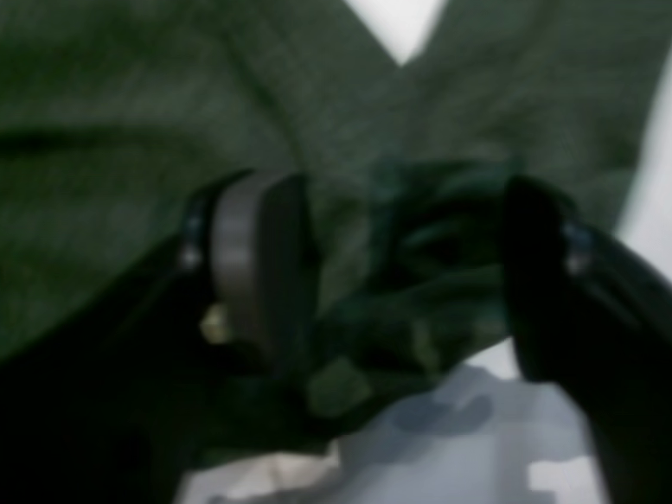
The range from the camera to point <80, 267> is 5 inches.
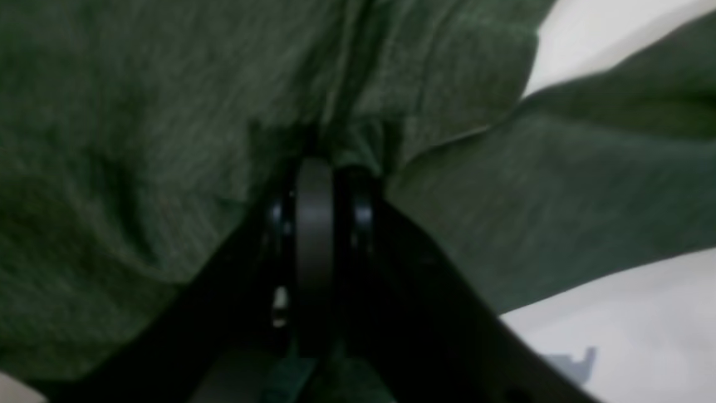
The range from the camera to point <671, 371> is 6 inches.
